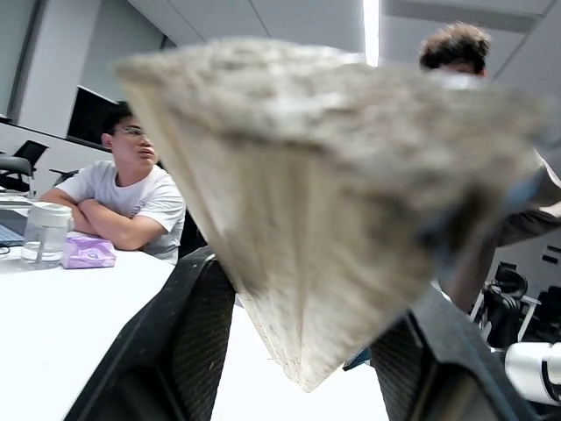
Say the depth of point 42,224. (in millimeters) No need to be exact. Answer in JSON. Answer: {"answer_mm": 645}
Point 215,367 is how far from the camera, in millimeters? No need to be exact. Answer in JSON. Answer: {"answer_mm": 73}
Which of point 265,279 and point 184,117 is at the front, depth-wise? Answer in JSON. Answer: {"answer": "point 184,117"}
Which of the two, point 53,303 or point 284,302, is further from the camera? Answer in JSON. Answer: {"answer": "point 53,303"}
